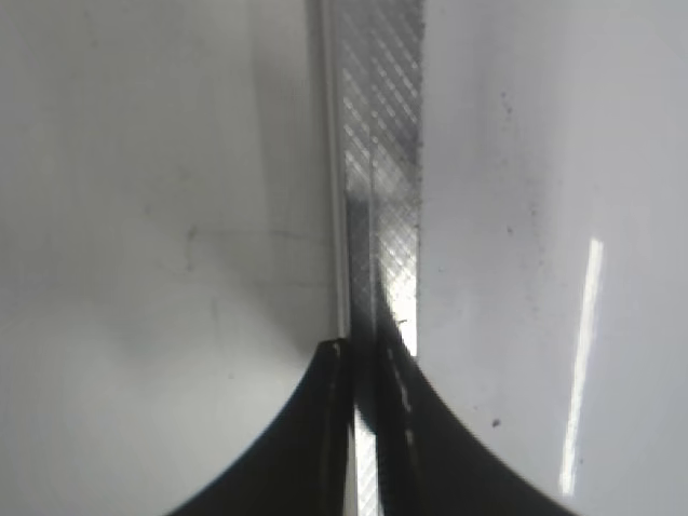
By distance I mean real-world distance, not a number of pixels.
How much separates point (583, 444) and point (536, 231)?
0.211 feet

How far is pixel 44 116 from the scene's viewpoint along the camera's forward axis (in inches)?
3.55

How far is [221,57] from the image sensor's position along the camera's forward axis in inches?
3.65

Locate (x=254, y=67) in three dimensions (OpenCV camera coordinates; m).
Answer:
(-0.016, -0.034, 0.094)

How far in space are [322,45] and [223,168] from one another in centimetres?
2.9

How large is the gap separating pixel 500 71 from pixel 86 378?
10.2 cm

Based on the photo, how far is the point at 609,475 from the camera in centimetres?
14.8

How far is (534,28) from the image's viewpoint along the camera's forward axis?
98 mm

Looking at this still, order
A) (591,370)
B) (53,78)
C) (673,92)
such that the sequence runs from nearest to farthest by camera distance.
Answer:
(53,78), (673,92), (591,370)

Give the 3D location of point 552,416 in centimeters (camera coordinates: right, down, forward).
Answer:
(5.2, 4.0, 13.6)

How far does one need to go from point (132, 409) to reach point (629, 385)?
0.12 metres

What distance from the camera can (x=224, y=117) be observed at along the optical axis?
0.10 metres

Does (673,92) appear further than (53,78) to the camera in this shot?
Yes

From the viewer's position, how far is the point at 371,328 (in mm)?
114

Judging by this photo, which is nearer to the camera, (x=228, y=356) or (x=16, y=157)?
(x=16, y=157)

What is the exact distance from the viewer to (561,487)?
5.75 inches

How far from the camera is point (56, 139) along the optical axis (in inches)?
3.61

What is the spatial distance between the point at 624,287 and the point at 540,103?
0.05 metres

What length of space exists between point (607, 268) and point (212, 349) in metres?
0.09

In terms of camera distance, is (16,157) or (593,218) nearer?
(16,157)

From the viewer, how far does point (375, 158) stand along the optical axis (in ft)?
0.34

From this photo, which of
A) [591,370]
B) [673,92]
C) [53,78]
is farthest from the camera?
[591,370]

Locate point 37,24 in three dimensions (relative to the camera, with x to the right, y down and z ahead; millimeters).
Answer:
(-49, -38, 85)
